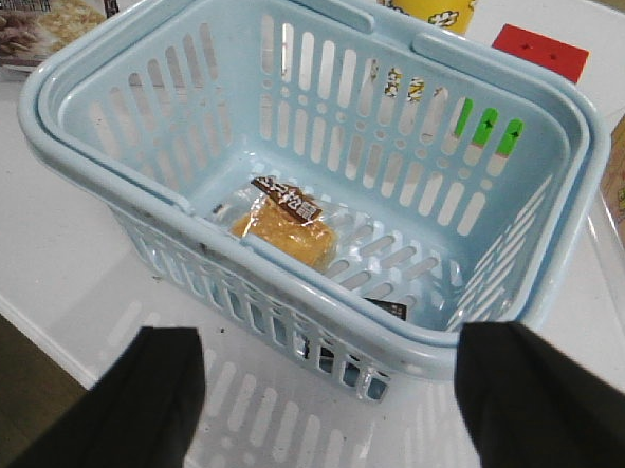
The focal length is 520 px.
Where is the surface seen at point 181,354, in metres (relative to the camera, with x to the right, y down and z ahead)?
(-0.025, 0.023, 0.100)

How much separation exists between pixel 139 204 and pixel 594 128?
26.5 cm

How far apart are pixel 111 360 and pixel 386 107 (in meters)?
0.291

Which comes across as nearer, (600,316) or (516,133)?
(516,133)

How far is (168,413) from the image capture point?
8.6cm

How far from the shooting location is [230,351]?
1.360 feet

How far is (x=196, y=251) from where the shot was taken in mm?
264

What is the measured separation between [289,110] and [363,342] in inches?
11.09

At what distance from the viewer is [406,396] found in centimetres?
40.2

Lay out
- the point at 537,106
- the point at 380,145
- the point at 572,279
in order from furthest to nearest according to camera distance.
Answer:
the point at 572,279 → the point at 380,145 → the point at 537,106

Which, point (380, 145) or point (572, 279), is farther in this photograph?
point (572, 279)

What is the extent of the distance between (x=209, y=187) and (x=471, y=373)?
41.8 cm

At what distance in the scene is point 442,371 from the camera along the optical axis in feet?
0.745

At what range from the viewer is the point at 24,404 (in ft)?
3.759

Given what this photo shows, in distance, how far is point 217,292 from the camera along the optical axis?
1.298 ft

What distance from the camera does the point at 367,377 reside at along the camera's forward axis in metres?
0.337

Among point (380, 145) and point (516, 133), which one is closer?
point (516, 133)

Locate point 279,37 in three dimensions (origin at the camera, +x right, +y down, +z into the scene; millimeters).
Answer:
(-26, -158, 415)

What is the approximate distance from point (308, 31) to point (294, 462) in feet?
1.041

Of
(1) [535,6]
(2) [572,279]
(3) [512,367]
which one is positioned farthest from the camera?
(1) [535,6]

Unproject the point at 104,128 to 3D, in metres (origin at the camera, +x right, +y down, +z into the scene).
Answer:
(-0.147, -0.075, 0.370)

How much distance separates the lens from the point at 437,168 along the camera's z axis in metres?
0.419

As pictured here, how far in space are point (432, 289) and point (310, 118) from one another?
0.183 meters
